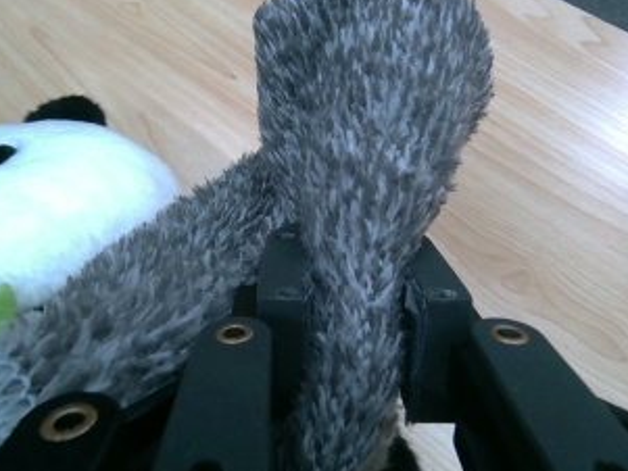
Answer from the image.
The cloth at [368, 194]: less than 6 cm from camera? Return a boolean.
False

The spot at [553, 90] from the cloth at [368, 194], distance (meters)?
They're about 0.242 m apart.

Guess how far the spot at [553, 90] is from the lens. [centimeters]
Maybe 27.4 cm.

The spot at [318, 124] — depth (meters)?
The depth is 0.097 m.

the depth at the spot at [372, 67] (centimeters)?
About 9.5 cm from the camera.

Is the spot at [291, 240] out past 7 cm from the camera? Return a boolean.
True

